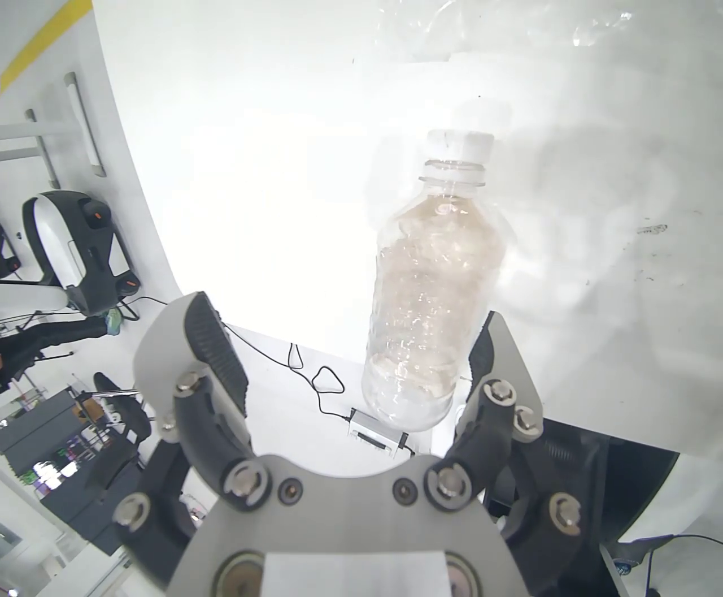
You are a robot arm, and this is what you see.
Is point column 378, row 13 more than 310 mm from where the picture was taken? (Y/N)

N

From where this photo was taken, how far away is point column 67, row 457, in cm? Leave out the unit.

360.6

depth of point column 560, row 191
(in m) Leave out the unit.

0.139

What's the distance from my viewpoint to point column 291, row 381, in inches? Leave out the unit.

54.8

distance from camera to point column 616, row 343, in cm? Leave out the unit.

15.9

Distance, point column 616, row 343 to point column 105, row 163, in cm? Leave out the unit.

193.7

